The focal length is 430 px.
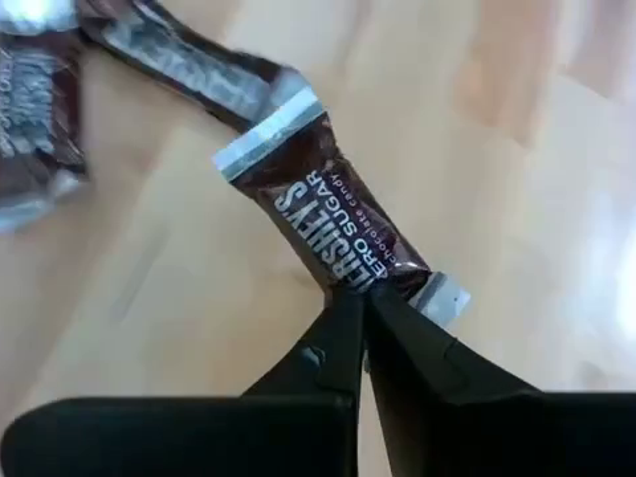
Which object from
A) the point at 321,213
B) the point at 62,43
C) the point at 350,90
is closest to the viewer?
the point at 321,213

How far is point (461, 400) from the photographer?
0.06m

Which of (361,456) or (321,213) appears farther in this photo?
(361,456)

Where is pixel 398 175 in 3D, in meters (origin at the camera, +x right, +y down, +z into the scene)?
(0.030, -0.024, 0.161)

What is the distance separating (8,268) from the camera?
0.401 ft

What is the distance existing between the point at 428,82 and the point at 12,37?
0.471 ft

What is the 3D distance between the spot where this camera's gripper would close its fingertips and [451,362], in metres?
0.04

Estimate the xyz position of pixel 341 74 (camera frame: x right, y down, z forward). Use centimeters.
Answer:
(0.9, -6.3, 16.5)

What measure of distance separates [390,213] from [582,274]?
87 millimetres

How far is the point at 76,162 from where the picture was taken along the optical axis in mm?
123

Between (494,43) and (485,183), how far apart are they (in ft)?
0.23

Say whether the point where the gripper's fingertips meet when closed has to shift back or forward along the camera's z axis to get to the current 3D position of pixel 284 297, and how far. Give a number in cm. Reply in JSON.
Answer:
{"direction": "forward", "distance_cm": 3.1}

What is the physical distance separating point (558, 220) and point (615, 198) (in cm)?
3.6

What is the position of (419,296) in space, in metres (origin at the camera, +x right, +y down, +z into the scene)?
(0.026, 0.015, 0.109)

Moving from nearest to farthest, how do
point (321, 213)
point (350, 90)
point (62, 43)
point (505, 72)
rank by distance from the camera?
point (321, 213)
point (62, 43)
point (350, 90)
point (505, 72)

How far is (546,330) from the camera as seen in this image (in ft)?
0.53

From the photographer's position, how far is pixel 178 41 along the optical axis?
5.47 inches

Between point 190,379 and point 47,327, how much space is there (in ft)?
0.14

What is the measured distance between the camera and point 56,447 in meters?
0.04

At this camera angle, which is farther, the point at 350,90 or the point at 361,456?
the point at 350,90

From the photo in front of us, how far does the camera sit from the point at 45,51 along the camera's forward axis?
12.9 cm

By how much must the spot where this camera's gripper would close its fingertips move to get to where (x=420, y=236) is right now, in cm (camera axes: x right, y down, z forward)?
(2.4, -1.9, 4.9)

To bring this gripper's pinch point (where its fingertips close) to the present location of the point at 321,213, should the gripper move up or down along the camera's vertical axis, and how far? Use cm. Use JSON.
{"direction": "up", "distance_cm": 2.4}

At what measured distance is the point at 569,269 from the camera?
6.75 inches

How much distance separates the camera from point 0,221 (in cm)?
12.0

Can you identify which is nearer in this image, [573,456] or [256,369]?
[573,456]

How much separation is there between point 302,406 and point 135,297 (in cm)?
10.8
